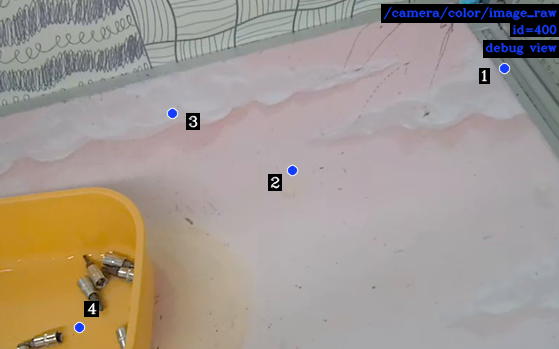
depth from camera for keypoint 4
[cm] Roughly 35 cm.
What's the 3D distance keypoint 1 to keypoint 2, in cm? It's about 23 cm.
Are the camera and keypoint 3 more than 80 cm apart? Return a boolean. False
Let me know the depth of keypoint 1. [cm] About 50 cm.
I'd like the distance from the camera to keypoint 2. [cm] Somewhere near 43 cm.
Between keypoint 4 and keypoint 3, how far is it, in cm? roughly 22 cm
